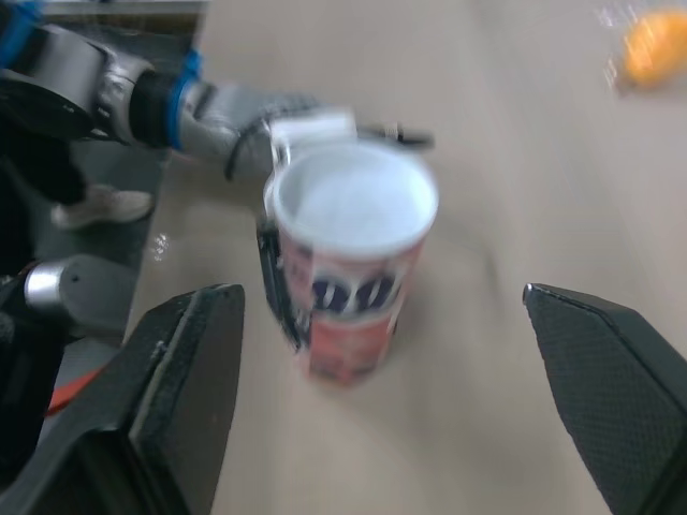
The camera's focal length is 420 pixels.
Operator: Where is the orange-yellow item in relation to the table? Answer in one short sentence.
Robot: The orange-yellow item is on the table.
Operator: Where along the depth axis is the surface at column 425, row 457, counting from the camera?
Robot: 24 cm
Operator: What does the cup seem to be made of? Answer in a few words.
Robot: Paper or thin card
Operator: What depth does the camera see the spot at column 350, row 268 at?
Robot: 16 cm
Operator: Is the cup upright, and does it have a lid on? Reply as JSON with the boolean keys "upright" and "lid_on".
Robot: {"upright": true, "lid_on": false}
